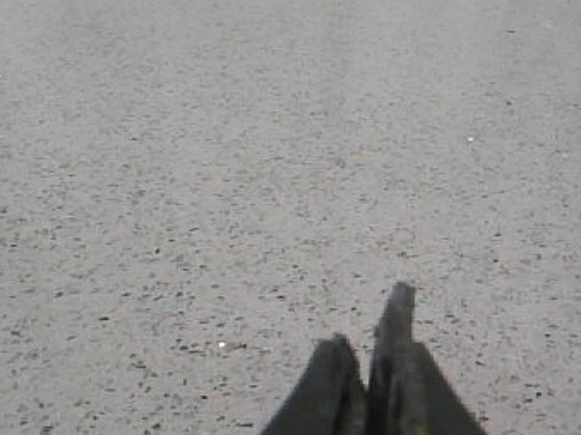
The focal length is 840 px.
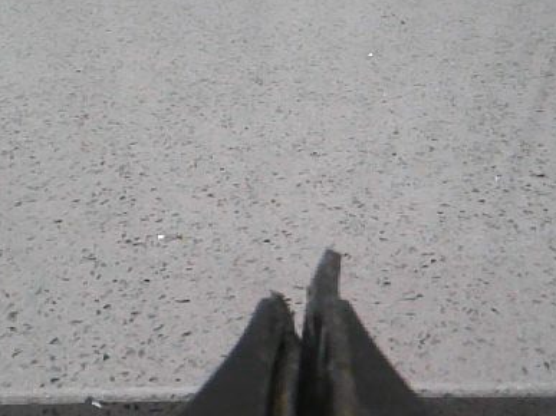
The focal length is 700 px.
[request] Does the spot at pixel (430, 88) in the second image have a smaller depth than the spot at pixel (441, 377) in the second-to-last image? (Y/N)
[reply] N
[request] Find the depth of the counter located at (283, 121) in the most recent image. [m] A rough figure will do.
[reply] Around 0.32 m
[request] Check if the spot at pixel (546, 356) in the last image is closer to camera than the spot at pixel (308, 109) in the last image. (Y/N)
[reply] Y
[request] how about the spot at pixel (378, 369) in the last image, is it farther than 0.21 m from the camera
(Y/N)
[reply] N
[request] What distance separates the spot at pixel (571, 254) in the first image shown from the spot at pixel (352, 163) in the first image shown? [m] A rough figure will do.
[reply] Around 0.11 m
